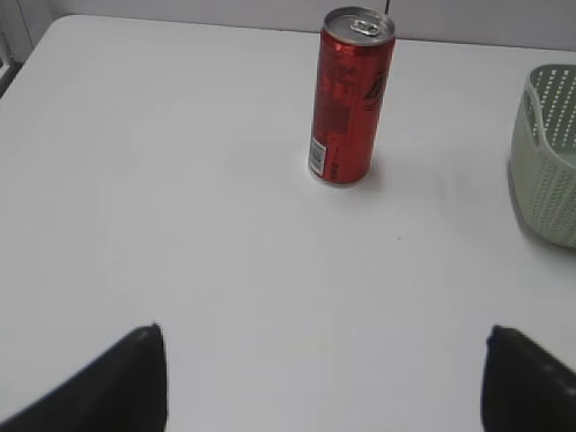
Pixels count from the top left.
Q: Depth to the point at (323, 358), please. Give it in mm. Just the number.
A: 388
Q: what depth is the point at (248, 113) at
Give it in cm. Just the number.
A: 57.7
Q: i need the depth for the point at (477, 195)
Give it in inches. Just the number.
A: 19.8
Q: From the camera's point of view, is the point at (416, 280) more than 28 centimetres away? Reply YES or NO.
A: YES
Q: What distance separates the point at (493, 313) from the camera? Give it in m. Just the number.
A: 0.416
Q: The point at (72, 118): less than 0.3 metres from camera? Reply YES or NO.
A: NO
